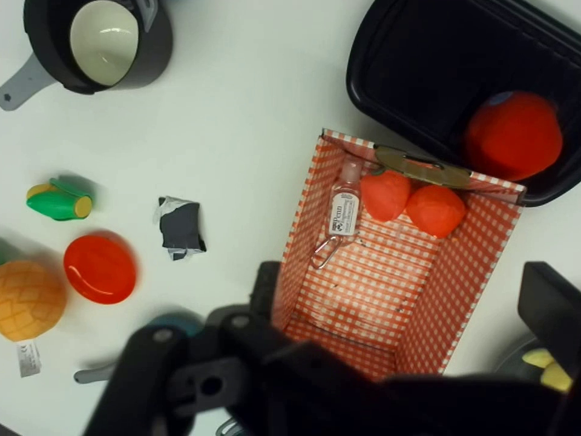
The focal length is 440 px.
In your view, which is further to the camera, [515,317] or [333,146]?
[515,317]

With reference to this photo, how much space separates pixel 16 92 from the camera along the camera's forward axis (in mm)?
457

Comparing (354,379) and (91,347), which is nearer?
(354,379)

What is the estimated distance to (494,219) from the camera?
0.384m

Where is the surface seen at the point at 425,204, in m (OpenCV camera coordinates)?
(0.128, -0.013, 0.413)

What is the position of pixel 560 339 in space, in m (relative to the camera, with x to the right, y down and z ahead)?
(0.081, 0.036, 0.129)

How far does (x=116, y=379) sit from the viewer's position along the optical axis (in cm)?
9.5

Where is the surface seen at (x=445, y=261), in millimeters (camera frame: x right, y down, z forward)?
(161, 46, 454)

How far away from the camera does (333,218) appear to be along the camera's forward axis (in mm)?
474

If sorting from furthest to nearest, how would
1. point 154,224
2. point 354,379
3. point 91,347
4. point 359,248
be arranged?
point 91,347, point 154,224, point 359,248, point 354,379

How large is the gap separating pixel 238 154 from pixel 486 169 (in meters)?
0.261

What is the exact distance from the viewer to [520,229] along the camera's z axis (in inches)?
18.04

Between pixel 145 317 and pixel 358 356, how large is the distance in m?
0.281

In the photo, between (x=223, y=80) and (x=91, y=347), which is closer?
(x=223, y=80)

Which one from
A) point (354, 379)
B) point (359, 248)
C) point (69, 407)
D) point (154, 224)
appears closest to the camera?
point (354, 379)

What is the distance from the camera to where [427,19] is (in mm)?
419

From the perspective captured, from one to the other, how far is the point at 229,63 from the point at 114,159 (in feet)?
0.591

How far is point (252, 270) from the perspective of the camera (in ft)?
1.766

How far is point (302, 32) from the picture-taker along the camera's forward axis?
0.451m

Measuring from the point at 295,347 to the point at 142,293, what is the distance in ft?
1.720

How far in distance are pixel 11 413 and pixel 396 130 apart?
70.4 centimetres

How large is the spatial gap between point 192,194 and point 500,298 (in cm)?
37.1

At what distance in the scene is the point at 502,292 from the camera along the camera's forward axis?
1.581 feet
